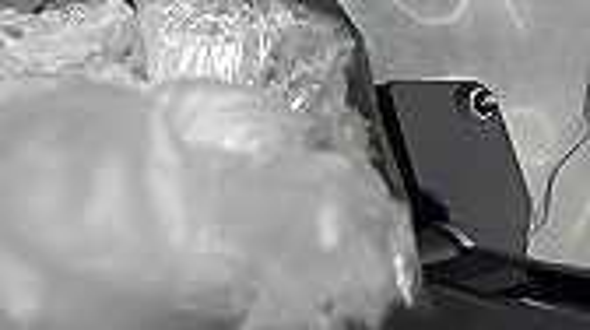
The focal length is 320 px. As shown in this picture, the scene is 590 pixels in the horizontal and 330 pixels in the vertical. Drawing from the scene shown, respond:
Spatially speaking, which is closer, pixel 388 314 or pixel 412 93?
pixel 388 314

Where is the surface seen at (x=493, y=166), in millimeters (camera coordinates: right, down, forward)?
(341, 3, 548)

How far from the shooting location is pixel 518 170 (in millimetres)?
563

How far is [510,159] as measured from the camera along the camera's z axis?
56.3 cm

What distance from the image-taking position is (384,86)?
1.736 ft

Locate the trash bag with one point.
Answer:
[219, 194]

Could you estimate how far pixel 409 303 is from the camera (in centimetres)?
23.0

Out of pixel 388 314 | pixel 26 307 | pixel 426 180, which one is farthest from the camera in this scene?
pixel 426 180

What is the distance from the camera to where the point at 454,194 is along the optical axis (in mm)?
512

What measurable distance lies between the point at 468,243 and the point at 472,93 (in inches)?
11.89

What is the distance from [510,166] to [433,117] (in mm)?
171

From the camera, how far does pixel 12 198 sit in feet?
0.39

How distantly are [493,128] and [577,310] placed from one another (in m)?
0.39

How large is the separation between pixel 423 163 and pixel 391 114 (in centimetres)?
9.3

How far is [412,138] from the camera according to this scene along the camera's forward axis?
0.51 metres

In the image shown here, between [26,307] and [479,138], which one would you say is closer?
[26,307]

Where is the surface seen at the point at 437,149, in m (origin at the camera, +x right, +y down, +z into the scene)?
(0.233, -0.026, 0.521)

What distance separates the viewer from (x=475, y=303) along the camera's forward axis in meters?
0.23
